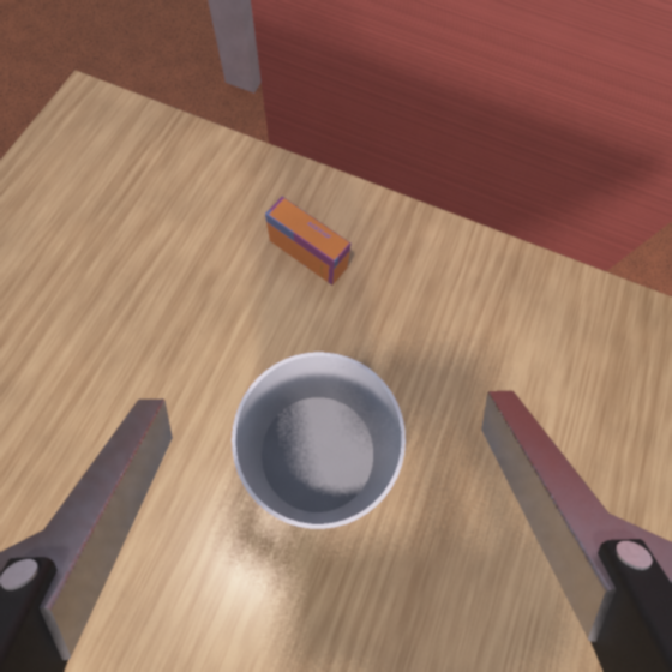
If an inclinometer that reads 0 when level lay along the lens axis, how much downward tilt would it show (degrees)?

71

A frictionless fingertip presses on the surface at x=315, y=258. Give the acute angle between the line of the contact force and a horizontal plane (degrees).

0

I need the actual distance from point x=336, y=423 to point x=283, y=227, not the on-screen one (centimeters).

13.0

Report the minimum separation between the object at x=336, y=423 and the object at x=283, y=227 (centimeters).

7.9

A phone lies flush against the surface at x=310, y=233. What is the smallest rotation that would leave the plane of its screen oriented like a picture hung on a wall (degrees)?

89

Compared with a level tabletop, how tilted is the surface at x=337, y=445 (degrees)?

0

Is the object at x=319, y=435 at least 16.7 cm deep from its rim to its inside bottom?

no

